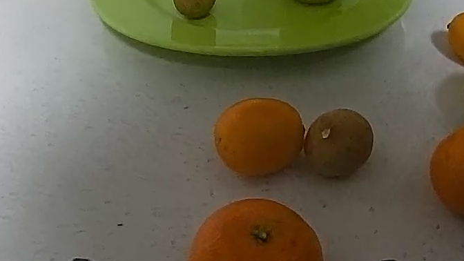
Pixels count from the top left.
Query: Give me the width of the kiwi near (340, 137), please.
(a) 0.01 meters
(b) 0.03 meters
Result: b
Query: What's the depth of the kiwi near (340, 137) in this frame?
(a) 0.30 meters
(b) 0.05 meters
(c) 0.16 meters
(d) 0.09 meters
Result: c
